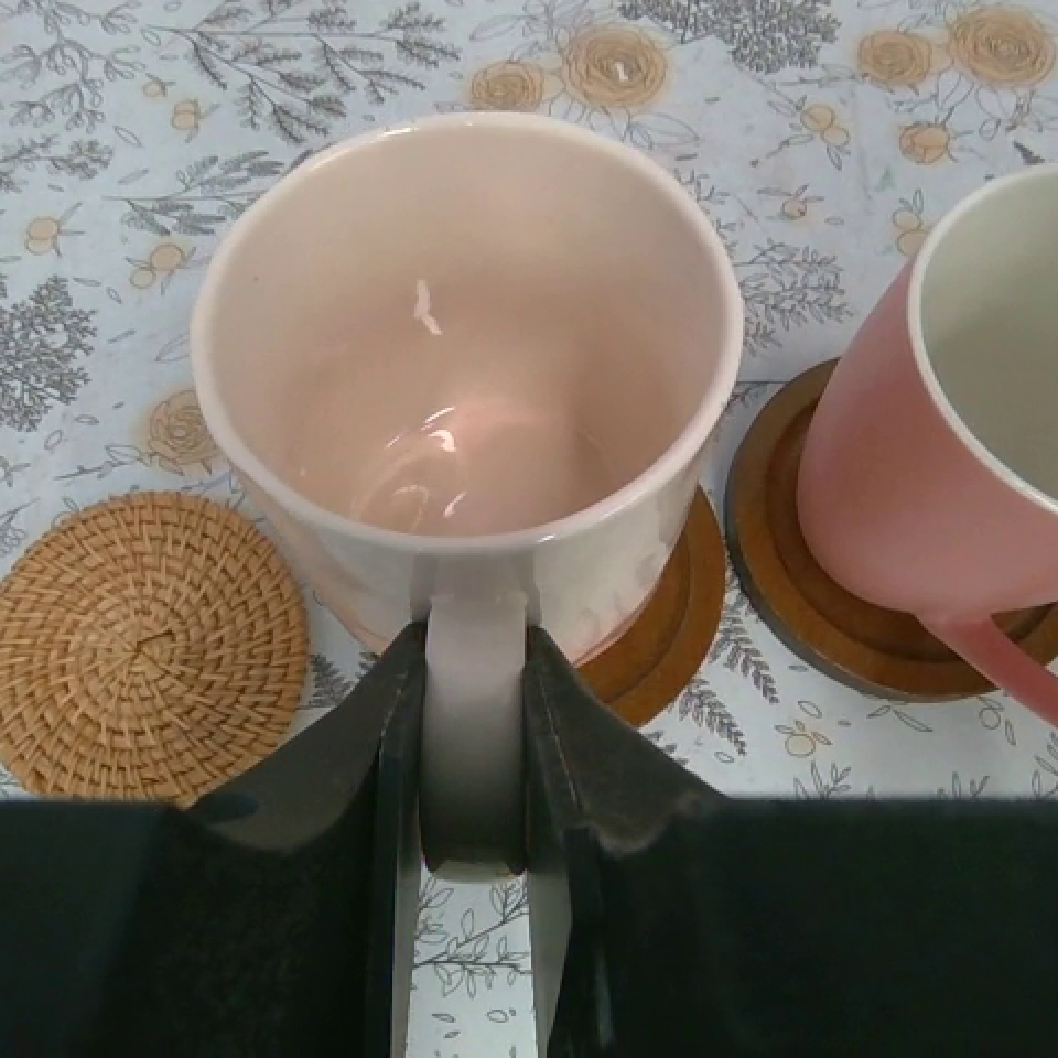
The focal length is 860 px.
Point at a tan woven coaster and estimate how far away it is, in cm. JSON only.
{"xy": [144, 638], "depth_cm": 24.9}
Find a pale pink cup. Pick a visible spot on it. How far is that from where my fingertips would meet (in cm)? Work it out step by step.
Where the fingertips would meet: pixel (473, 649), depth ~ 14.9 cm
Pale pink cup: pixel (986, 397), depth ~ 23.4 cm
Ahead = object depth - fingertip depth = 23.4 - 14.9 = 8.5 cm
Right of the fingertips ~ 13.9 cm
Down from the fingertips ~ -5.8 cm
Straight-line distance = sqrt(ahead**2 + right**2 + down**2) = sqrt(8.5**2 + 13.9**2 + (-5.8)**2) = 17.3 cm
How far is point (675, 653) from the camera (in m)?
0.240
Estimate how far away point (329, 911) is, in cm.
7.2
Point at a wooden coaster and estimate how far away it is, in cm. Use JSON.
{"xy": [865, 644], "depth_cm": 24.1}
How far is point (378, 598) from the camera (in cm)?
13.9
